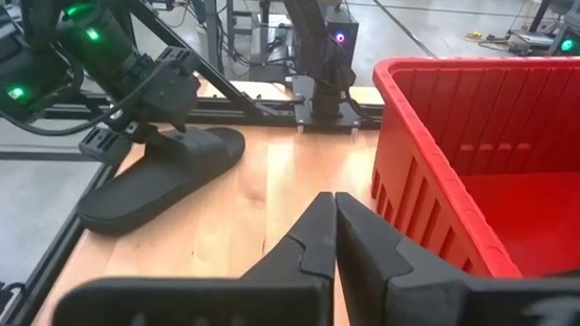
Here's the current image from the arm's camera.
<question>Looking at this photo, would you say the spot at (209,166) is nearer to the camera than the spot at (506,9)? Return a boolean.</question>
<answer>True</answer>
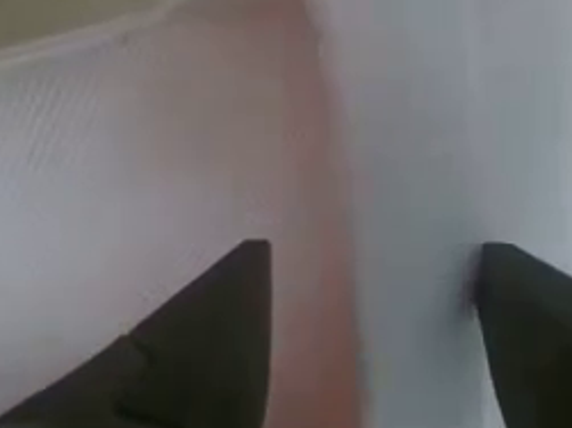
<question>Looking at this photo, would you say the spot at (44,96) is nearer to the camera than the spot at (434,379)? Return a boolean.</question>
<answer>False</answer>
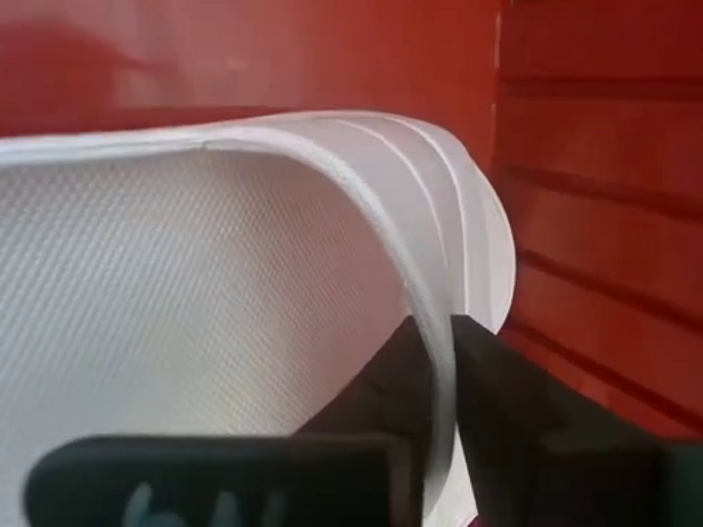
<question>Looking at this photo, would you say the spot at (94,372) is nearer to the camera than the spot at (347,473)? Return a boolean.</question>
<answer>False</answer>
